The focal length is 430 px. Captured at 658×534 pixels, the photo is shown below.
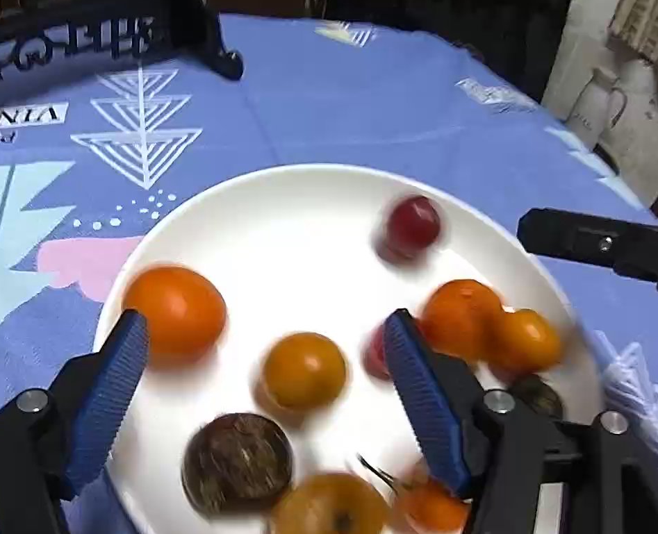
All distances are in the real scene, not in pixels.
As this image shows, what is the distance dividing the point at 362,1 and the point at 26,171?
42.22 inches

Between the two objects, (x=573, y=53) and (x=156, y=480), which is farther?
(x=573, y=53)

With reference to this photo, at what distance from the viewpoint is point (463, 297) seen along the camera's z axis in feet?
0.679

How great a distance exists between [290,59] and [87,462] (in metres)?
0.485

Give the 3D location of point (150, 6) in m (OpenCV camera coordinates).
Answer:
(-0.174, -0.260, 0.343)

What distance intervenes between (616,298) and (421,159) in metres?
0.220

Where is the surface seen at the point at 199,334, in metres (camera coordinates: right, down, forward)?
(-0.051, 0.028, 0.167)

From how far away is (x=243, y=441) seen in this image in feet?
0.477

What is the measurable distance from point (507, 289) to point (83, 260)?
0.849 ft

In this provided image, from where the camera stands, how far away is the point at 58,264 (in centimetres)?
20.8

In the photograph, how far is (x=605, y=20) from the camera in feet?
3.772

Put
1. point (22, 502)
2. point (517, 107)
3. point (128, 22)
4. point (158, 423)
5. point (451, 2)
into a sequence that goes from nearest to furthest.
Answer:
point (22, 502) < point (158, 423) < point (128, 22) < point (517, 107) < point (451, 2)

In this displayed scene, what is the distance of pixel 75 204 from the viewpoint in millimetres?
240

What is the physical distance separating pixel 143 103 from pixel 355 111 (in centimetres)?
20.6

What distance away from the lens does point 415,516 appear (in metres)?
0.151

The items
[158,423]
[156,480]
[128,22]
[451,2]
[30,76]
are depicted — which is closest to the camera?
[156,480]

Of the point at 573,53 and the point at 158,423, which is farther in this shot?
the point at 573,53

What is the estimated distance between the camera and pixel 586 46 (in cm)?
125.8

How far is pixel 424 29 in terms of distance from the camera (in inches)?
44.98

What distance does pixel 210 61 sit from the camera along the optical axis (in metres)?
0.400

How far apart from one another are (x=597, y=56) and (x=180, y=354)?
5.636 ft

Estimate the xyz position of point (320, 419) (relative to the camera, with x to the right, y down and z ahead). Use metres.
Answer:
(-0.002, 0.071, 0.191)
